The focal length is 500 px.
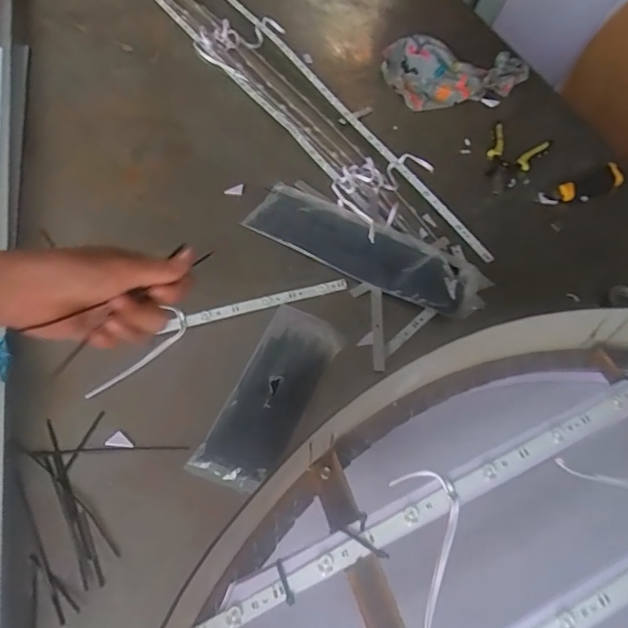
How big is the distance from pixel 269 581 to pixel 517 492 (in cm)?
25.6

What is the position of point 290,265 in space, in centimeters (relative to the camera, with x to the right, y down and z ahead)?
(-3.1, -6.8, 69.1)

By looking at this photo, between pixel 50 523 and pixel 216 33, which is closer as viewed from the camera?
pixel 50 523

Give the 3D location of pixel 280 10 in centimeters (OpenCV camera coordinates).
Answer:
(-8.0, -72.9, 117.4)

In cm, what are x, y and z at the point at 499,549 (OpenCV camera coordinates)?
(18.0, 22.8, 48.5)

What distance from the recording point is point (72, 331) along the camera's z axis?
1.274ft

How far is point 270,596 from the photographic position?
39.5cm

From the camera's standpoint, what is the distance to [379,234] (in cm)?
69.8

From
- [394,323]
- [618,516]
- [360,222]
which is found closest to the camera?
[618,516]

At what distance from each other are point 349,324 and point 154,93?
64.9 centimetres

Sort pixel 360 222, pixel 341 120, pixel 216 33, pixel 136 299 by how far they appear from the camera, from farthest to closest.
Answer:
pixel 216 33, pixel 341 120, pixel 360 222, pixel 136 299

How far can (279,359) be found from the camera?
1.981 feet

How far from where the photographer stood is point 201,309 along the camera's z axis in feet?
2.102

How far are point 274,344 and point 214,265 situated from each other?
0.150 meters

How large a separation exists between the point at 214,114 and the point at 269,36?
244mm

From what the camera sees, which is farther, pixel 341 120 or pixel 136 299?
pixel 341 120

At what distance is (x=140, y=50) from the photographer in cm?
101.4

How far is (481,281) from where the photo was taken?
0.633 metres

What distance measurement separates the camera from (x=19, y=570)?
486 mm

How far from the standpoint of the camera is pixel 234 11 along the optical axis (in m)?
1.074

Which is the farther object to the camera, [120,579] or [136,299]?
[120,579]

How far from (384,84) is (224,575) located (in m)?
0.860

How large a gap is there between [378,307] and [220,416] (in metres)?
0.239
